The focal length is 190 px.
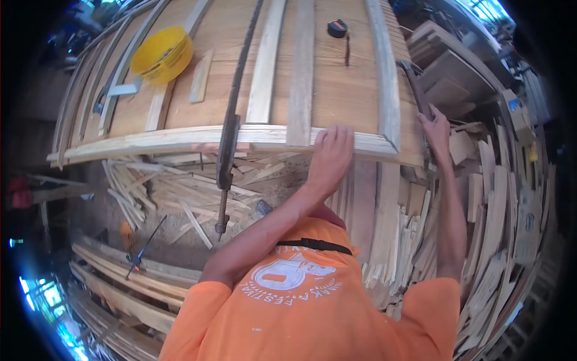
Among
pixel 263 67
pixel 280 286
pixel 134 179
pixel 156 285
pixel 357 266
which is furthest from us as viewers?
pixel 134 179

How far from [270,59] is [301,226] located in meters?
0.424

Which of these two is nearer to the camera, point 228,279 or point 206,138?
point 228,279

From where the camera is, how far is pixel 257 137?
35.5 cm

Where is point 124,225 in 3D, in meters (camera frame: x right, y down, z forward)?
(-2.024, 0.413, 1.571)

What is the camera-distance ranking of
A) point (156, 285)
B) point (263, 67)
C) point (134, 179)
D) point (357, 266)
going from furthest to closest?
point (134, 179)
point (156, 285)
point (357, 266)
point (263, 67)

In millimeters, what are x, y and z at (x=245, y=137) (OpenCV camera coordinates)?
(-87, -110, 358)

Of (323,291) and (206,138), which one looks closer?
(323,291)

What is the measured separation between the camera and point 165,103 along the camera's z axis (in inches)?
14.69

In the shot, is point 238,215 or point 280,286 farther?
point 238,215

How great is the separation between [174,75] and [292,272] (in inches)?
21.64

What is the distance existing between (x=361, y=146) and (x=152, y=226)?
83.03 inches

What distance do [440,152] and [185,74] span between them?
0.685m

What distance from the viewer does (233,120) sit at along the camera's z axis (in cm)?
33.8

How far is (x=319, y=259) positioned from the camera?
37.5cm

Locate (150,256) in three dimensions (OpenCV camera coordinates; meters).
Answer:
(-1.623, 0.755, 1.633)

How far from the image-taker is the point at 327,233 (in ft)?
1.527

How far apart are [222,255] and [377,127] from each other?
451 millimetres

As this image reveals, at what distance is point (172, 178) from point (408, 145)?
5.776 ft

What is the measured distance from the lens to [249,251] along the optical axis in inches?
12.70

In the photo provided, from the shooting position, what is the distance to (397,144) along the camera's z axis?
358mm

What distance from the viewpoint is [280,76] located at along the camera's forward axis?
39.2 centimetres

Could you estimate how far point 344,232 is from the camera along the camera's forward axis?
50.1cm
